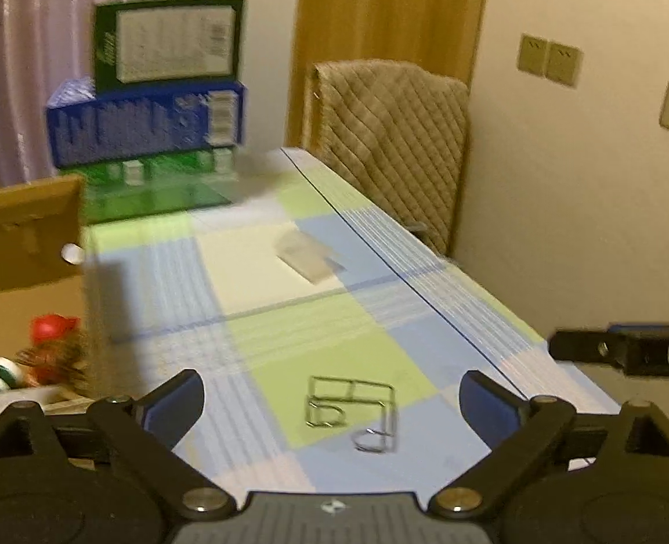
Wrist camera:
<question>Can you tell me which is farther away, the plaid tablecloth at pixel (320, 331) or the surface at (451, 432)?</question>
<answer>plaid tablecloth at pixel (320, 331)</answer>
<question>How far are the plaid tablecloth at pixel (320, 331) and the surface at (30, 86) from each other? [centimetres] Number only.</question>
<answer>142.8</answer>
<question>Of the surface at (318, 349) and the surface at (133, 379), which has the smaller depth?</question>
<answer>surface at (133, 379)</answer>
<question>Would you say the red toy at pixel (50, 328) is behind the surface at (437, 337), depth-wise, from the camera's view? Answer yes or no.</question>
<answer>no</answer>
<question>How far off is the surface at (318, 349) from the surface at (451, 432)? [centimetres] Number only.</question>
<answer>15.2</answer>
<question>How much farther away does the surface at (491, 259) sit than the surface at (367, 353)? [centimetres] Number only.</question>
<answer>68.7</answer>
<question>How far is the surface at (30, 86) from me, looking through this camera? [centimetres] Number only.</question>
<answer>112.6</answer>
